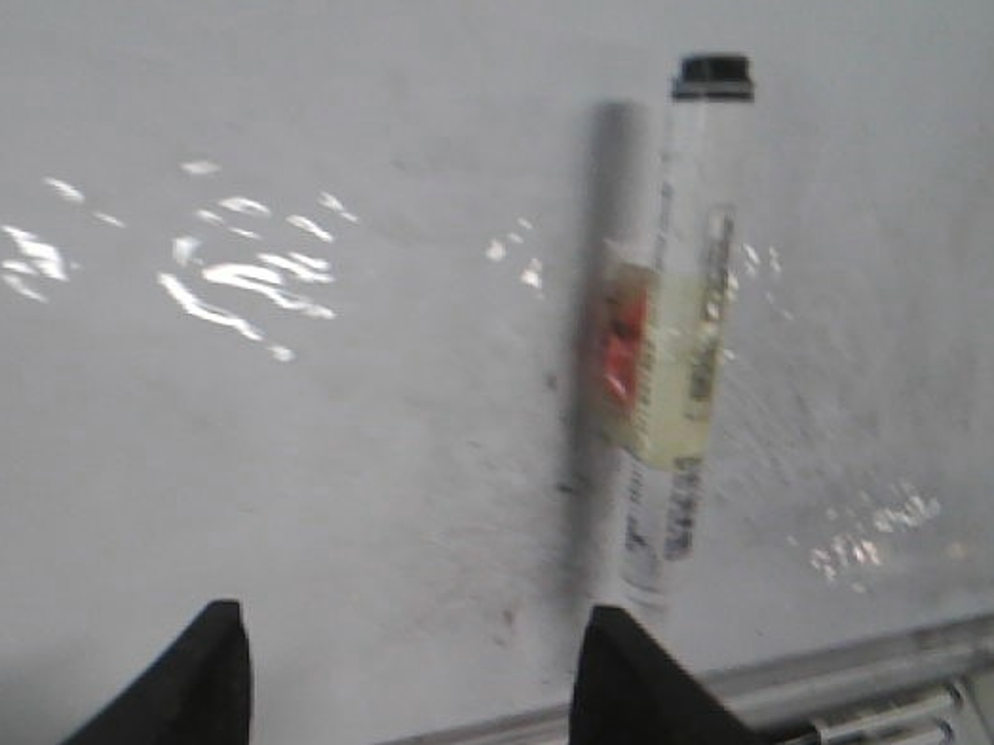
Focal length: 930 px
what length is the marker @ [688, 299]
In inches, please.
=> 4.5 inches
